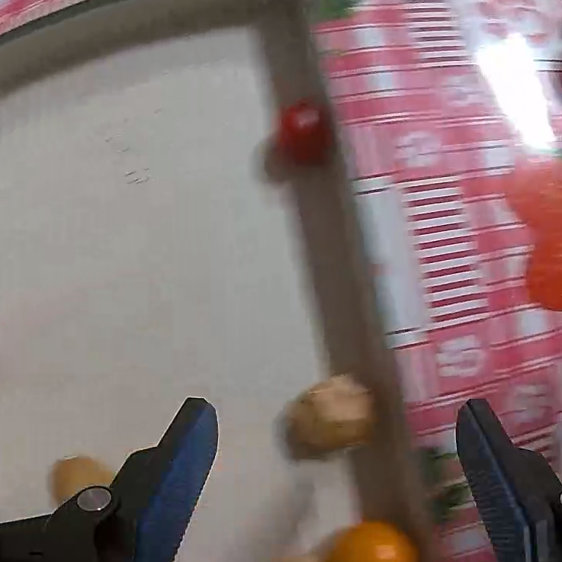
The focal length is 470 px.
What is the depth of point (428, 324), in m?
0.200
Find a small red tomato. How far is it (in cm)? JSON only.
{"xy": [303, 133], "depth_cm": 18.3}
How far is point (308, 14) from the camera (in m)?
0.176
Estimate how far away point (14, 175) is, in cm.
18.7
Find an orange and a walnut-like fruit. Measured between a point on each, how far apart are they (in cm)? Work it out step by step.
Orange: at (371, 560), depth ≈ 16.1 cm
Walnut-like fruit: at (333, 415), depth ≈ 16.7 cm
Difference across the image ≈ 6.1 cm
Depth difference = 16.7 − 16.1 = 0.6 cm
Distance = √(difference across the image² + depth difference²) = √(6.1² + 0.6²) = 6.1 cm
